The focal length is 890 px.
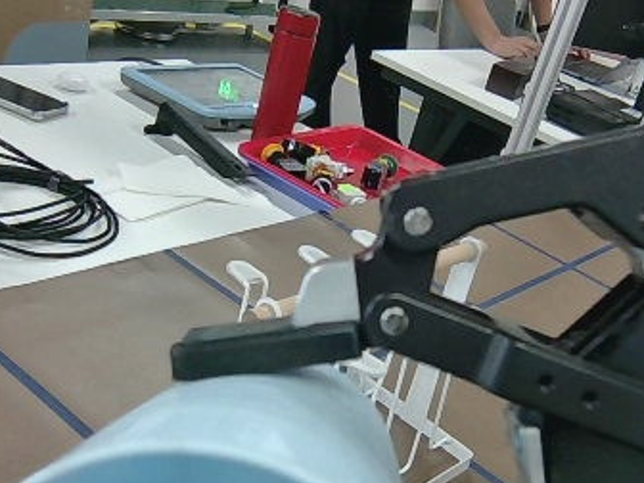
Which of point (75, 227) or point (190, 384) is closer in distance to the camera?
point (190, 384)

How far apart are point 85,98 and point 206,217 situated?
395 mm

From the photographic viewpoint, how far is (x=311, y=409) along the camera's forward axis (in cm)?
16.7

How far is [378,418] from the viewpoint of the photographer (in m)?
0.20

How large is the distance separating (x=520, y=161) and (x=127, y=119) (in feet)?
4.26

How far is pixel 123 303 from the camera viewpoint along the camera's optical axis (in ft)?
2.64

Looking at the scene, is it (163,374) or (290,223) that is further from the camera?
(290,223)

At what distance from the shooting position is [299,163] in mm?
1344

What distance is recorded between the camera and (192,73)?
1597 mm

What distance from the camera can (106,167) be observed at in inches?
48.31

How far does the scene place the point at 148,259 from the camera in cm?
88.6

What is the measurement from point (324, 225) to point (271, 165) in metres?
0.27

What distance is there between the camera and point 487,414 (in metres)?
0.79

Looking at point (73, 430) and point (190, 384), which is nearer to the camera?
point (190, 384)

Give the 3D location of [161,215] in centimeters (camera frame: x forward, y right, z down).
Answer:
(114.1, -20.2, -3.2)

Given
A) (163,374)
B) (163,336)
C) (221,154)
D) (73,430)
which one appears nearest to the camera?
(73,430)

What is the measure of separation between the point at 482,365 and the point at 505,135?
6.269 feet

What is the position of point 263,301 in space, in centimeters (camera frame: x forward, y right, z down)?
(50.4, -3.3, 3.4)

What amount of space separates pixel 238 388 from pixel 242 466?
47 millimetres

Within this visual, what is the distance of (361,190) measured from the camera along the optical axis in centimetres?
131.5

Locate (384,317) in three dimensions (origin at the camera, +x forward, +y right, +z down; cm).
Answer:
(16.6, 1.2, 1.4)

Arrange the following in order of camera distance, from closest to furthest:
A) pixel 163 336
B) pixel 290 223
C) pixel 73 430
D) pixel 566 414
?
pixel 566 414 → pixel 73 430 → pixel 163 336 → pixel 290 223

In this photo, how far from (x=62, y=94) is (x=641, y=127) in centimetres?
135.9
